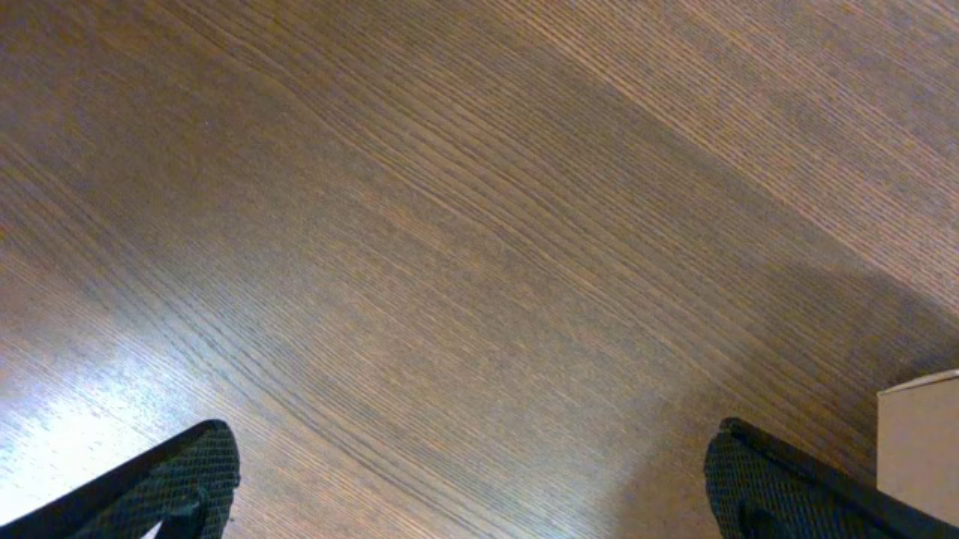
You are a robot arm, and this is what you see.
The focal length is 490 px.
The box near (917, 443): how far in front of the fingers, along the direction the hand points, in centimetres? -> About 10.0 centimetres.
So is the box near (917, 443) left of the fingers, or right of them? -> Right.
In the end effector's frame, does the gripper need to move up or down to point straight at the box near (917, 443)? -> Down.
